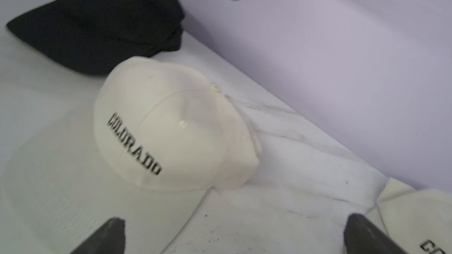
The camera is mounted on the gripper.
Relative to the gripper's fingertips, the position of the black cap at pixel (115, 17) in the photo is higher.
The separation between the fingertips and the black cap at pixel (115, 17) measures 350 millimeters.
